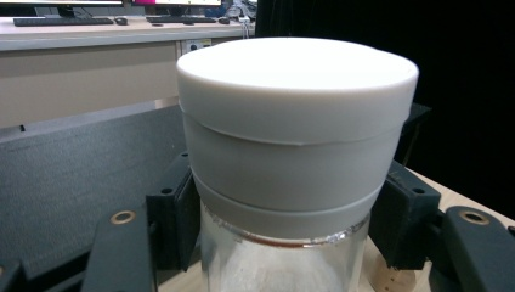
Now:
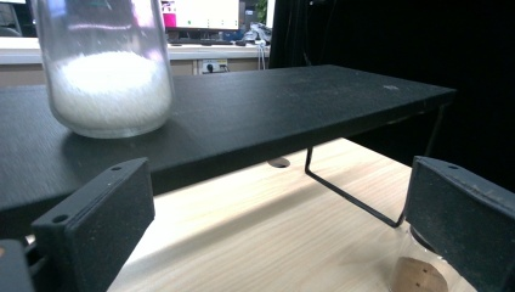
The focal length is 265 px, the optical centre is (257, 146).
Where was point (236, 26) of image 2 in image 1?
[218, 2]
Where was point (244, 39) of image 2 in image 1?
[227, 15]
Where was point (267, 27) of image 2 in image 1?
[251, 1]
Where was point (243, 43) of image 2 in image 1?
[227, 20]
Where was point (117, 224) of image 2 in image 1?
on the gripper
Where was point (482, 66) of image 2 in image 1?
[460, 55]
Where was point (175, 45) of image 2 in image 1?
[156, 25]
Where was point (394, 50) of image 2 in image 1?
[378, 34]
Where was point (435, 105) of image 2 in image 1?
[413, 126]
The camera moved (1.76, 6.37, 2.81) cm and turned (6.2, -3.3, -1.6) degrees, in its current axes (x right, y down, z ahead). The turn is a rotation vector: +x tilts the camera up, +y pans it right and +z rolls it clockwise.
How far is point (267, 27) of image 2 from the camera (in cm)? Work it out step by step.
Match in image 1: (251, 1)
Lens distortion: small
With the camera's turn undone = (251, 1) rotated by (-6.2, 3.3, 1.6) degrees = (270, 36)
Parallax in y = 36 − 27 = 9 px, too small to triangulate
Depth ≈ 214.5 cm
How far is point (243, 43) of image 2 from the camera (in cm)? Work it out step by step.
Match in image 1: (227, 20)
Lens distortion: small
With the camera's turn undone = (227, 20) rotated by (-6.2, 3.3, 1.6) degrees = (246, 53)
Parallax in y = 53 − 43 = 10 px
Pixels from centre = 53 − 146 = -93 px
Depth = (focal length × move down − pixels from centre × move ahead) / parallax = (265 × 6.37 − (-93) × 2.81) / 10 = (1688.05 − (-261.33)) / 10 = 1949.38 / 10 = 194.9 cm
